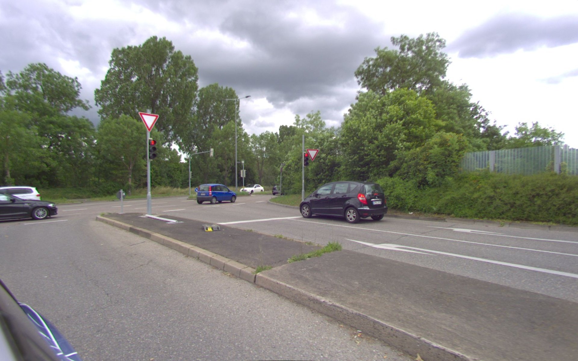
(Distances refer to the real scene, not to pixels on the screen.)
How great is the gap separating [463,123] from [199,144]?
2057 inches

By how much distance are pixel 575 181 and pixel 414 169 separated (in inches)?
207

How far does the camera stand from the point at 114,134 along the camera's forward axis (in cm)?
3376

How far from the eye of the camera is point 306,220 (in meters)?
12.4

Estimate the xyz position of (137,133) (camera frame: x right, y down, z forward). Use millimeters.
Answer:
(-16883, -5148, 34475)

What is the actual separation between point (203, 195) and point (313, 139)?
8.96m

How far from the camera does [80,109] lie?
44.9m

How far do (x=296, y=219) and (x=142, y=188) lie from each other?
4549 centimetres

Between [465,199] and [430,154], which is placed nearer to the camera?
[465,199]

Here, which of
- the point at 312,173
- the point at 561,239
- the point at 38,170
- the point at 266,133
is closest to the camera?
the point at 561,239

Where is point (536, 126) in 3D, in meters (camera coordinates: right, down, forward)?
(9.60, -1.97, 11.43)

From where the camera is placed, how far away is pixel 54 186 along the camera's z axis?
39.1 meters

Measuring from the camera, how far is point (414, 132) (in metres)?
15.4

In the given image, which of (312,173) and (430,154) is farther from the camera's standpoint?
(312,173)

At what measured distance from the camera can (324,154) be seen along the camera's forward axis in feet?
68.0

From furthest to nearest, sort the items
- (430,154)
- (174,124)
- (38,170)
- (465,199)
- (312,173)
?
(174,124)
(38,170)
(312,173)
(430,154)
(465,199)

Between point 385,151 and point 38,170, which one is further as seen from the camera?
point 38,170

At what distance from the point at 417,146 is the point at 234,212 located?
10230mm

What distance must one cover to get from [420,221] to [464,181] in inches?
100

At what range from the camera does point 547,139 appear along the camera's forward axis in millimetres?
11393

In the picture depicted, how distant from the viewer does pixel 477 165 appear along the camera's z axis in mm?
14510

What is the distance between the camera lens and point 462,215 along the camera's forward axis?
1109cm

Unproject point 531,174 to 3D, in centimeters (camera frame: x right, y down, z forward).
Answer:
(900, -18, 1094)
